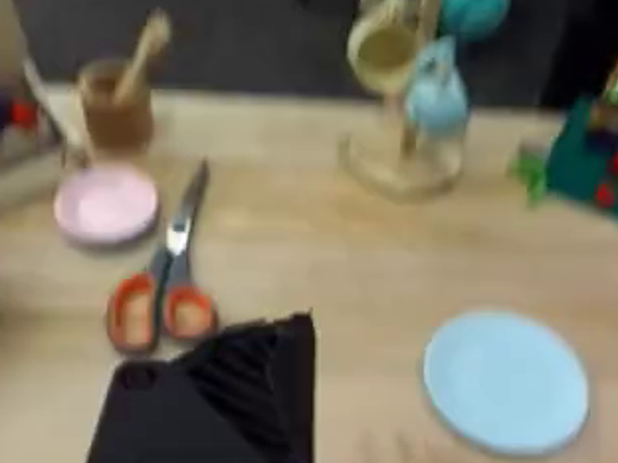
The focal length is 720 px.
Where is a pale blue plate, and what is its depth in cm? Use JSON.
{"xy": [504, 372], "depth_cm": 51.2}
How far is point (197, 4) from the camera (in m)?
2.462
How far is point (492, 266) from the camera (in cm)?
58.1
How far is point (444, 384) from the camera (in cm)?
50.2
